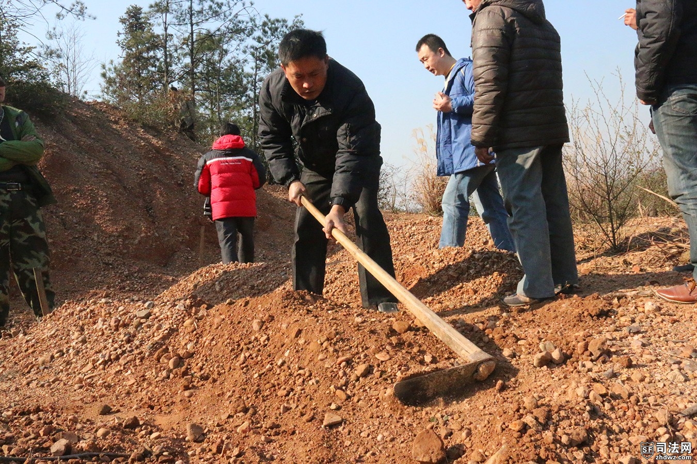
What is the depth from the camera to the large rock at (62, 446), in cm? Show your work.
Edges: (50, 447), (71, 447)
Actual size across the line of sight: about 8.1 cm
Size in the image = 71 - 50 = 21 px
Focal length: about 590 px
Distance = focal length * actual size / size in the image = 590 * 8.1 / 21 = 227.6 cm
